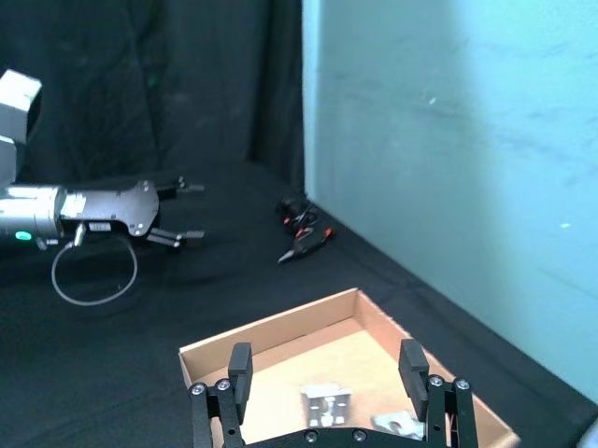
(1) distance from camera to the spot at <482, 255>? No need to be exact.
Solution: roughly 73 cm
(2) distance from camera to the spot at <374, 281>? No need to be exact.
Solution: roughly 50 cm
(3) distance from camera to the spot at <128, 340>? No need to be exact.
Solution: roughly 39 cm
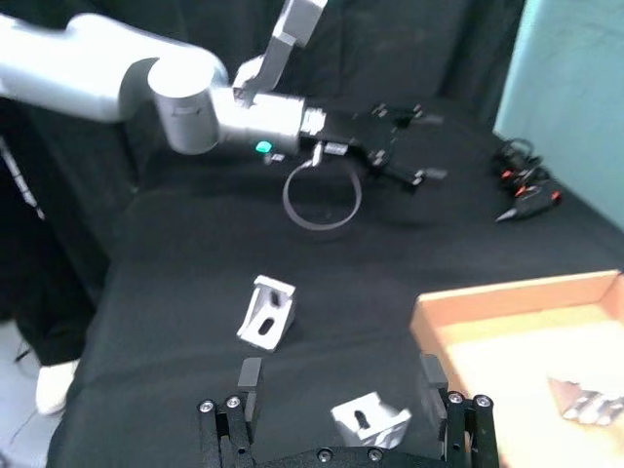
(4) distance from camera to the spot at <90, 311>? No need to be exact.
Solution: roughly 102 cm
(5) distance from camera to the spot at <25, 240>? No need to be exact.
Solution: roughly 82 cm
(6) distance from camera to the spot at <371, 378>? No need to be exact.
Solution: roughly 30 cm
